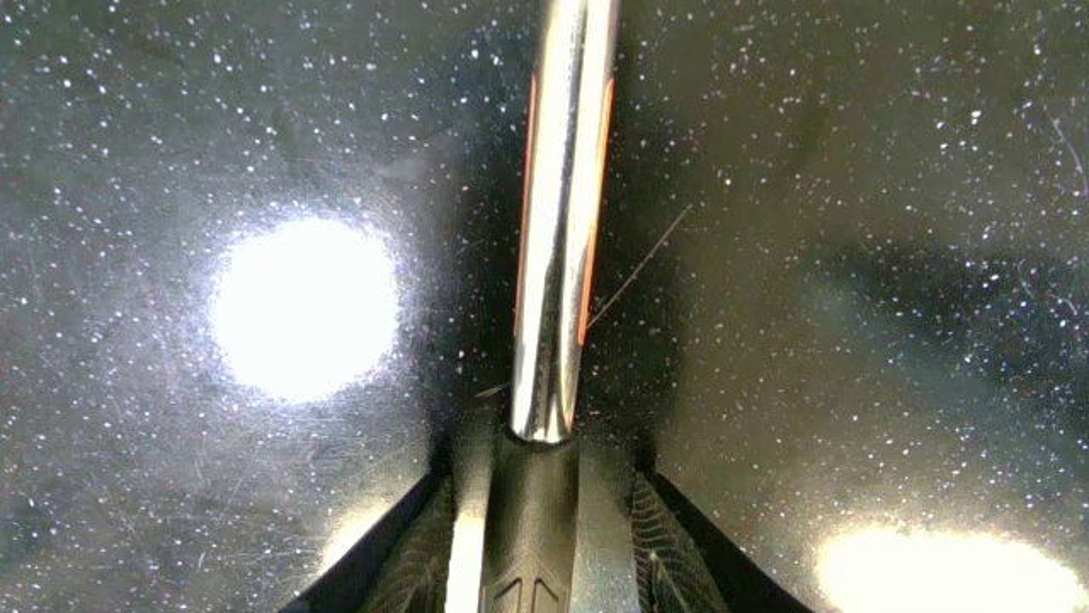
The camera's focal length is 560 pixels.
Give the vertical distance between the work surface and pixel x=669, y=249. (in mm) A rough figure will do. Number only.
0
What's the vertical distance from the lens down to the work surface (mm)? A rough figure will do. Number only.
83
